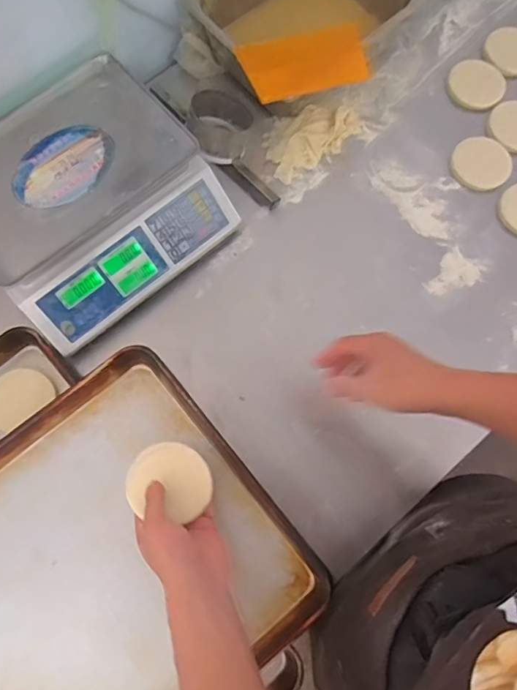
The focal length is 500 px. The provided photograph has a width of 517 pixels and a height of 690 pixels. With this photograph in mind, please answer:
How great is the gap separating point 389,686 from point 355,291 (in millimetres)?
510

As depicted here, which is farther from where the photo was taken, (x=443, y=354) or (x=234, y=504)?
(x=443, y=354)

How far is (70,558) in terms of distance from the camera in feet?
2.076

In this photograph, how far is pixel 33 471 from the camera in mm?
647

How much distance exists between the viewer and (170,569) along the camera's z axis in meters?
0.484

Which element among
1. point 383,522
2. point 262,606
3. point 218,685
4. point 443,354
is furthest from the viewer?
point 443,354

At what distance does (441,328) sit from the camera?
774mm

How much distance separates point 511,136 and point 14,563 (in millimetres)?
1013

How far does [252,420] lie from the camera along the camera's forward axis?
0.725 metres

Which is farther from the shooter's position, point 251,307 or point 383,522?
point 251,307

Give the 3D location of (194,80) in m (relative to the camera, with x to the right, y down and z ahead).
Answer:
(-0.116, -0.481, 0.909)

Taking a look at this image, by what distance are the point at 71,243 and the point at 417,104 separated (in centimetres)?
64.6

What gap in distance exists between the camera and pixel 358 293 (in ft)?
2.517

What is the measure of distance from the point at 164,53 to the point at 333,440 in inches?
28.11

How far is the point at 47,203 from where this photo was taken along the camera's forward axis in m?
0.688

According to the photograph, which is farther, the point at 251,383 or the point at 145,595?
the point at 251,383

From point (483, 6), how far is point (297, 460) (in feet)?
3.056

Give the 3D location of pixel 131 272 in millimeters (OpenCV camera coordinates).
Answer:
(-184, -104, 717)

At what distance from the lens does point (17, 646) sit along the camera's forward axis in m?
0.610

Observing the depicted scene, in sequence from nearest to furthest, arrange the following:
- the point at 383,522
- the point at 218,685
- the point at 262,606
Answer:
1. the point at 218,685
2. the point at 262,606
3. the point at 383,522

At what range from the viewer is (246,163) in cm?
84.5

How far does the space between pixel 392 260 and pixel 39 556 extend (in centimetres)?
65.0

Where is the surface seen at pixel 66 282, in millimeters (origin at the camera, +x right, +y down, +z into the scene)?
(-266, -86, 684)
